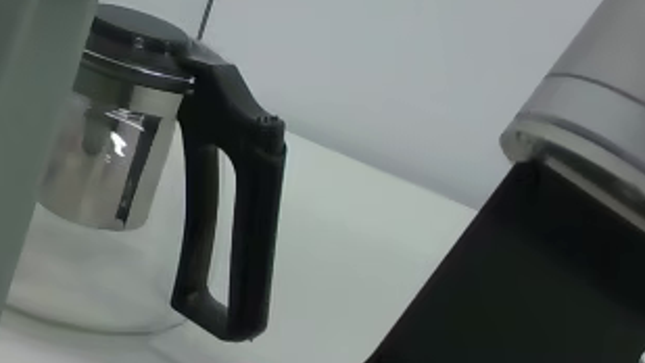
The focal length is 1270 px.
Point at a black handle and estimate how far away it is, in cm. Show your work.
Position in the image: (222, 117)
Opposite edges: (224, 338), (234, 67)
Span in the image = √((234 - 224)² + (338 - 67)²) = 271 px
Real span ≈ 10.7 cm
Depth = focal length × real span / span in the image = 1270 × 10.7 / 271 = 50.1 cm
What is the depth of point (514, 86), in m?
0.871
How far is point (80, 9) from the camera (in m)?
0.244
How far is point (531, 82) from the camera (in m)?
0.866
